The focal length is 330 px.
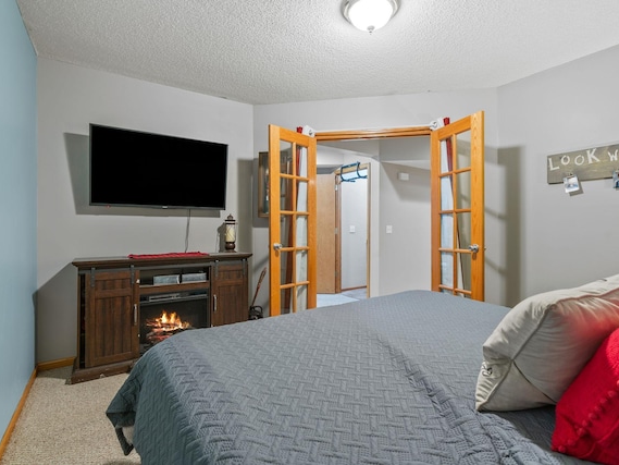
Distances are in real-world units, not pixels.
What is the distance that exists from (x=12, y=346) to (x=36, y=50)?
224 cm

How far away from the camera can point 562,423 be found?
0.67 metres

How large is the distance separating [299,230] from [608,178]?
2.64m

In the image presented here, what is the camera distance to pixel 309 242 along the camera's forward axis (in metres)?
3.47

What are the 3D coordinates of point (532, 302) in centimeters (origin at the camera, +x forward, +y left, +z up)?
(77, -53, -17)

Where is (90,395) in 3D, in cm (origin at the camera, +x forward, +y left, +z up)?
(227, 148, -111)

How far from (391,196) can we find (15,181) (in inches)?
155

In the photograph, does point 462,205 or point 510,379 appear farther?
point 462,205

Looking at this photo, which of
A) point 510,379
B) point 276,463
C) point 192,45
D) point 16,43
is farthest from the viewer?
point 192,45

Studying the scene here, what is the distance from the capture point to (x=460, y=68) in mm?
2861

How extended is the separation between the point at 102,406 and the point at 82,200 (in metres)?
1.70

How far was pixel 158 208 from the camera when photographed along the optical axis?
3.11m

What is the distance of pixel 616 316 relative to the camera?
0.78 m

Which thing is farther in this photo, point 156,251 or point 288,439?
point 156,251

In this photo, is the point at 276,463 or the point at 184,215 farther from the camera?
the point at 184,215

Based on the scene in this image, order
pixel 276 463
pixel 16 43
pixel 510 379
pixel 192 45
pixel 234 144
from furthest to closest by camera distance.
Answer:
1. pixel 234 144
2. pixel 192 45
3. pixel 16 43
4. pixel 510 379
5. pixel 276 463

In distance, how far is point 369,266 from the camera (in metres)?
4.65

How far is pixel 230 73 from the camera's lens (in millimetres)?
2978

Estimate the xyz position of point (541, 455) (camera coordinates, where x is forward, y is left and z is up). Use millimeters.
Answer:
(639, -458, -441)

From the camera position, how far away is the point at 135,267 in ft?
8.78

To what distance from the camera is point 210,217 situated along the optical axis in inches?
137

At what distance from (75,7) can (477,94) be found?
3402 millimetres

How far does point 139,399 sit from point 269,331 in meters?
0.52
